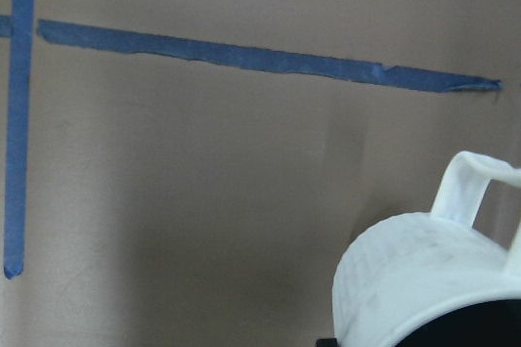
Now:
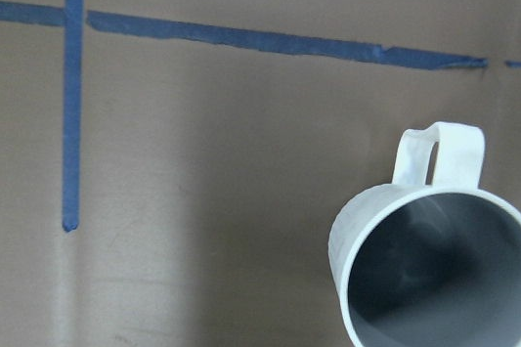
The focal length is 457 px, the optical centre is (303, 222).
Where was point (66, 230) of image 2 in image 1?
[9, 275]
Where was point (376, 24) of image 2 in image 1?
[376, 40]
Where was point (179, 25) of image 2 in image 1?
[147, 38]
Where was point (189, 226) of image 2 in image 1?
[156, 271]
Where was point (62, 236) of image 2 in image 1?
[3, 282]
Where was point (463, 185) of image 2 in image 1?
moved
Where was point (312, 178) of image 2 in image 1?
[301, 215]
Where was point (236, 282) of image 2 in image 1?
[211, 337]
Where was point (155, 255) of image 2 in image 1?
[116, 305]
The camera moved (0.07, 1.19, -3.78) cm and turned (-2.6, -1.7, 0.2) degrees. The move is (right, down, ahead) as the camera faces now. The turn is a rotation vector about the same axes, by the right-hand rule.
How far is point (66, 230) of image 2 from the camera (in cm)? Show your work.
Same point in image 1: (9, 275)
Lens distortion: small
With the camera's turn undone = (9, 275) rotated by (2.6, 1.7, -0.2) degrees = (29, 254)
Parallax in x = 29 - 66 = -37 px
Pixels from centre = 29 - 303 = -274 px
Depth = (focal length * move right - pixels from centre * move ahead) / parallax = (457 * 0.07 - (-274) * (-3.78)) / (-37) = (31.99 - 1035.72) / (-37) = -1003.73 / (-37) = 27.1 cm
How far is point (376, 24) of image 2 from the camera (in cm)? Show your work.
Same point in image 1: (376, 40)
Lens distortion: small
With the camera's turn undone = (376, 40) rotated by (2.6, 1.7, -0.2) degrees = (391, 14)
Parallax in x = 391 - 376 = 15 px
Pixels from centre = 391 - 303 = 88 px
Depth = (focal length * move right - pixels from centre * move ahead) / parallax = (457 * 0.07 - 88 * (-3.78)) / 15 = (31.99 - (-332.64)) / 15 = 364.63 / 15 = 24.3 cm
